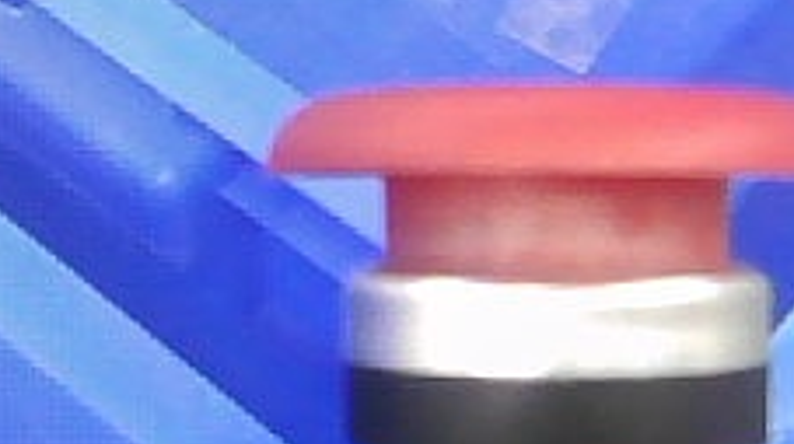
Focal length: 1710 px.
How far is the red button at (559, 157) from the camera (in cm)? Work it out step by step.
True size ≈ 1.2 cm
Edge pixels: (559, 85), (559, 281)
Size in the image = 281 − 85 = 196 px
Depth = focal length × true size / size in the image = 1710 × 1.2 / 196 = 10.5 cm
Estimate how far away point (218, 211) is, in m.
0.31
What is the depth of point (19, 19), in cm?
30.0
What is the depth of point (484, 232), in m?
0.10
